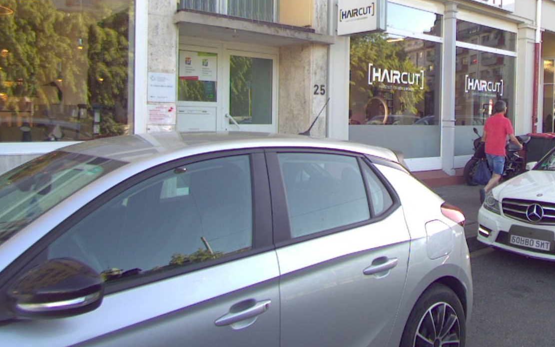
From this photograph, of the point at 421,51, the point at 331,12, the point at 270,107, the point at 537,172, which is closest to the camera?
the point at 537,172

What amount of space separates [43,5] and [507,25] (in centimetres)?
1036

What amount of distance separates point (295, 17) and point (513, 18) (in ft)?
20.7

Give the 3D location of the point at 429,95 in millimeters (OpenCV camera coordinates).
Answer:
(3233, -1576, 10161)

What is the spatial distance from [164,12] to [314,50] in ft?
7.90

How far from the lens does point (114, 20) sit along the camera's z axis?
24.2 feet

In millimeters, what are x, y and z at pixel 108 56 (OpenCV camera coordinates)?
(-2516, -1704, 7671)

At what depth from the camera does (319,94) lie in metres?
7.71

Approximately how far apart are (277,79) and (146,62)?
2.64 metres

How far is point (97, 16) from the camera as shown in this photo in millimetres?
8058

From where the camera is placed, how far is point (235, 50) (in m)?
7.80

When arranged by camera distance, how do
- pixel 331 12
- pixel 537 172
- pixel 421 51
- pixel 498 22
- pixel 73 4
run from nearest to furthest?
pixel 537 172
pixel 331 12
pixel 73 4
pixel 421 51
pixel 498 22

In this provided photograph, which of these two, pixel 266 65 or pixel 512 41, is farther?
pixel 512 41

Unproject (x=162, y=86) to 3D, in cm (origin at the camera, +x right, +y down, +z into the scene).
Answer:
(-143, -105, 634)

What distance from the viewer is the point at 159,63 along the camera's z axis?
6284 millimetres

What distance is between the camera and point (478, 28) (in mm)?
12327

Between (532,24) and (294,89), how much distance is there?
6993 millimetres

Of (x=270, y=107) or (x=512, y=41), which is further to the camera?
(x=512, y=41)

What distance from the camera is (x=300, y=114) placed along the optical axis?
7.89 metres

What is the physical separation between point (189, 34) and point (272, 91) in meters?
1.65

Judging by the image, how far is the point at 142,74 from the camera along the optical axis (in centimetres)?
621

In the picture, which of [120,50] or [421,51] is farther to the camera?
[421,51]

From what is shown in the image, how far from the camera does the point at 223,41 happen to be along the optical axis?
7663mm
